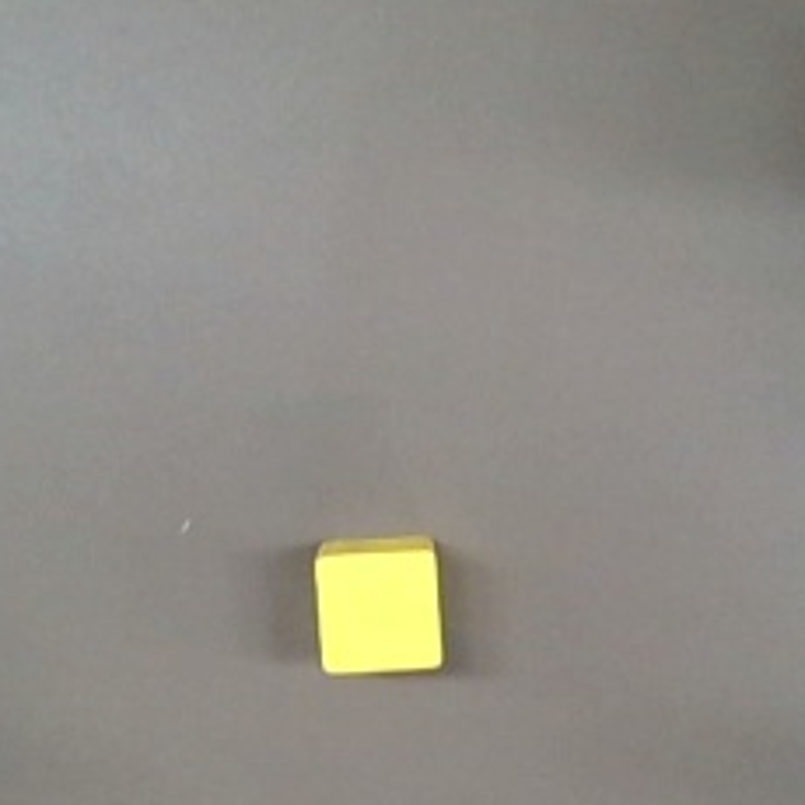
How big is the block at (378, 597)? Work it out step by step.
True size ~ 5.5 cm
Opposite edges: (376, 542), (382, 675)
Size in the image = sqrt((382 - 376)**2 + (675 - 542)**2) = 133 px
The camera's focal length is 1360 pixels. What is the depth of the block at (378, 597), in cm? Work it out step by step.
Depth = focal length * true size / size in the image = 1360 * 5.5 / 133 = 56.2 cm
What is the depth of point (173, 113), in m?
0.586
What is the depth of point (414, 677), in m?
0.610
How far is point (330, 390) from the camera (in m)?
0.597
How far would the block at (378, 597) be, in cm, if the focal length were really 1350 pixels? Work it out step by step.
Depth = focal length * true size / size in the image = 1350 * 5.5 / 133 = 55.8 cm
